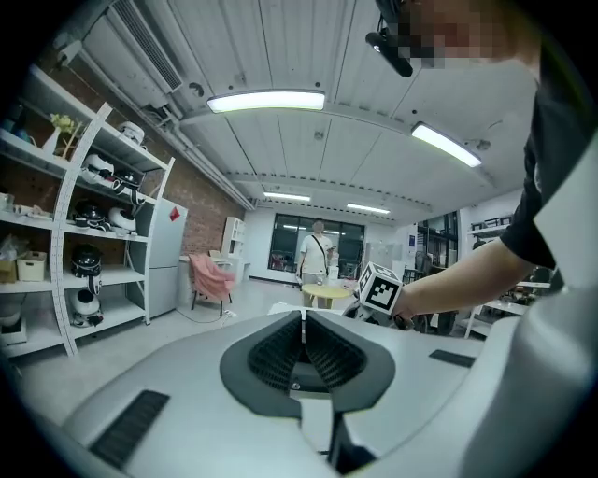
the surface at (355,250) camera range: 5.1 m
the surface at (367,143) range from camera: 1.8 m
measured distance the surface at (334,119) to the surface at (336,196): 2.8 m
more distant: the surface at (234,215) or the surface at (277,141): The surface at (234,215)
depth order the surface at (336,196) vs the surface at (334,119) - farther: The surface at (336,196)
depth at the surface at (389,254): 4.7 m
3D distance between the surface at (234,215) and the surface at (367,143): 4.2 m
